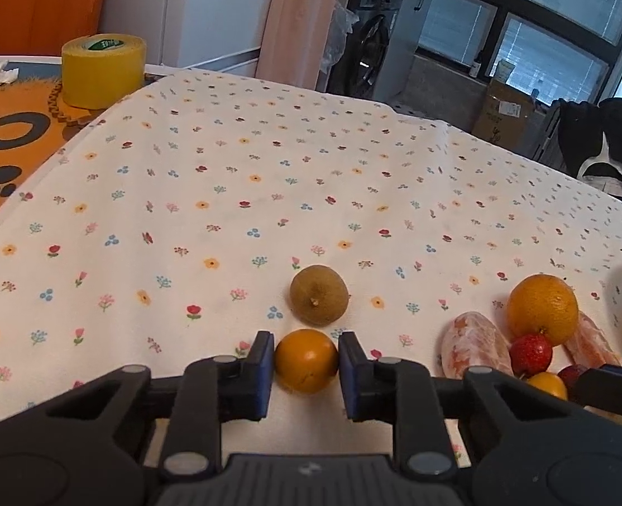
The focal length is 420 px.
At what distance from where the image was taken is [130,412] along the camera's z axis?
7.6 cm

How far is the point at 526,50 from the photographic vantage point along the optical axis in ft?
7.193

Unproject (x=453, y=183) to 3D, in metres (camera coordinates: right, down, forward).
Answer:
(0.123, -0.060, 0.342)

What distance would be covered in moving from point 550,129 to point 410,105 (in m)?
1.641

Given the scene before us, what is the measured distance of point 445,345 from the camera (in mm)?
189

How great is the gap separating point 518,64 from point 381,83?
1.026 m

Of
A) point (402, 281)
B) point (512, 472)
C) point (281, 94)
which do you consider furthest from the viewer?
point (281, 94)

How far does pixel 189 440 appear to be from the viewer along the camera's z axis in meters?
0.067

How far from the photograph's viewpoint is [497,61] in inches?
90.88

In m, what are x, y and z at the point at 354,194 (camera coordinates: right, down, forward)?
(0.030, -0.040, 0.286)

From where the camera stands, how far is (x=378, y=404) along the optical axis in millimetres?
105

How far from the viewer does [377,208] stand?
0.277 metres

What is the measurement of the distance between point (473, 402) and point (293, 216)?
17.8 centimetres

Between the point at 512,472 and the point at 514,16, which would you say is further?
the point at 514,16

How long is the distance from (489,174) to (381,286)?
0.721 ft

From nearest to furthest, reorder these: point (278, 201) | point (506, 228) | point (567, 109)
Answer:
point (278, 201) < point (506, 228) < point (567, 109)

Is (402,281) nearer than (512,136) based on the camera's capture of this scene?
Yes

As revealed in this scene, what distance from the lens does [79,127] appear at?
284mm

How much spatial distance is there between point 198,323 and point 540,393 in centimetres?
14.2

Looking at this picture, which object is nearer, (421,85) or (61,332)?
(61,332)

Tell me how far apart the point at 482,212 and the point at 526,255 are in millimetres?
54

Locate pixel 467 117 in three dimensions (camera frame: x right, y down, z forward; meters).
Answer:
(1.022, -0.875, 2.477)

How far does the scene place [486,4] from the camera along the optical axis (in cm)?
214.4
